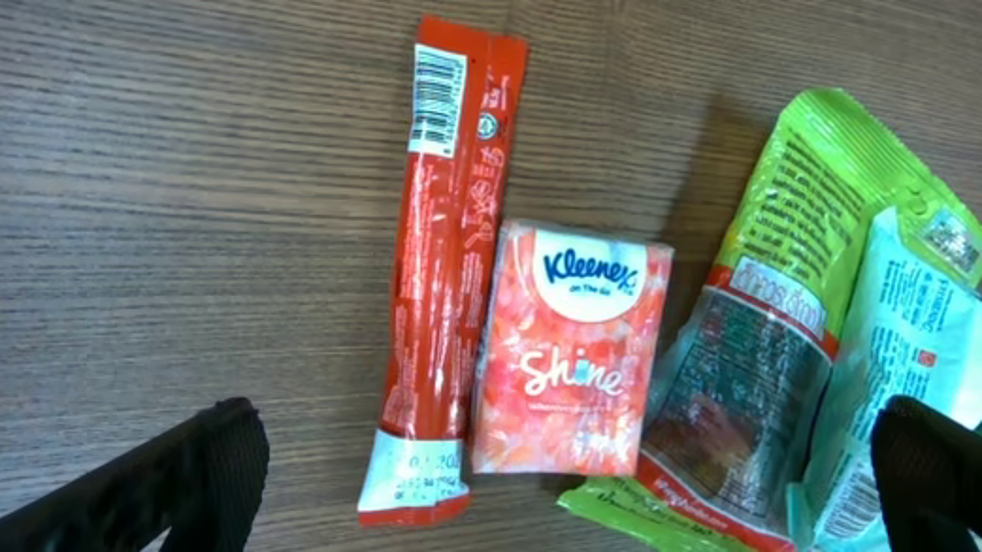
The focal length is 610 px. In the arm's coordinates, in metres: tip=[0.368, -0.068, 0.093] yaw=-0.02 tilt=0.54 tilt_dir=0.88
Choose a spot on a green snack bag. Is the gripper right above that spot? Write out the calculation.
Green snack bag: at (745, 366)
Going straight down, the gripper lands at: (461, 313)
Offset right in the picture ≈ 0.094 m
Offset up in the picture ≈ -0.022 m
Picture right, in the arm's axes = (cos(yaw), sin(yaw)) = (cos(-0.02), sin(-0.02)) = (1.000, -0.020)
Picture up, in the arm's axes = (-sin(yaw), cos(yaw)) = (0.020, 1.000)
Move = offset right × picture right + offset up × picture up = 0.094 × (1.000, -0.020) + (-0.022) × (0.020, 1.000) = (0.094, -0.024) m
New position = tip + move = (0.368, -0.068) + (0.094, -0.024) = (0.462, -0.092) m
Length of the move = √(0.094² + (-0.024)²) = 0.097 m
Lined up (within 0.02 m)? 0.097 ≥ 0.02, so no
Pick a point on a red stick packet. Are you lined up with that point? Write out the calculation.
Red stick packet: at (468, 68)
Going straight down, the gripper lands at: (461, 313)
Offset right in the picture ≈ 0.003 m
Offset up in the picture ≈ 0.074 m
Picture right, in the arm's axes = (cos(yaw), sin(yaw)) = (cos(-0.02), sin(-0.02)) = (1.000, -0.020)
Picture up, in the arm's axes = (-sin(yaw), cos(yaw)) = (0.020, 1.000)
Move = offset right × picture right + offset up × picture up = 0.003 × (1.000, -0.020) + 0.074 × (0.020, 1.000) = (0.004, 0.074) m
New position = tip + move = (0.368, -0.068) + (0.004, 0.074) = (0.372, 0.006) m
Length of the move = √(0.004² + 0.074²) = 0.074 m
Lined up (within 0.02 m)? 0.074 ≥ 0.02, so no
